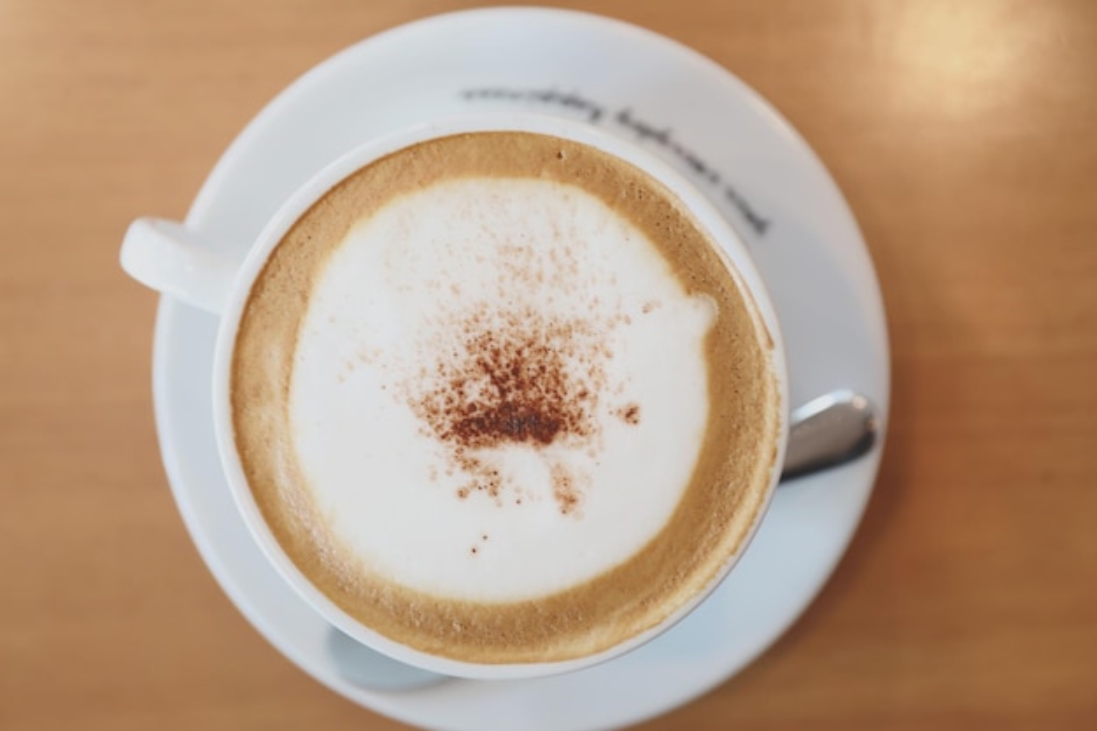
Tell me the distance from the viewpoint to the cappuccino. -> It's roughly 26.4 cm from the lens.
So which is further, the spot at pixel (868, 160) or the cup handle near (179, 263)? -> It's the spot at pixel (868, 160).
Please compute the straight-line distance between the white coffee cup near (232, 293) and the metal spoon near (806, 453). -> About 11.2 cm apart.
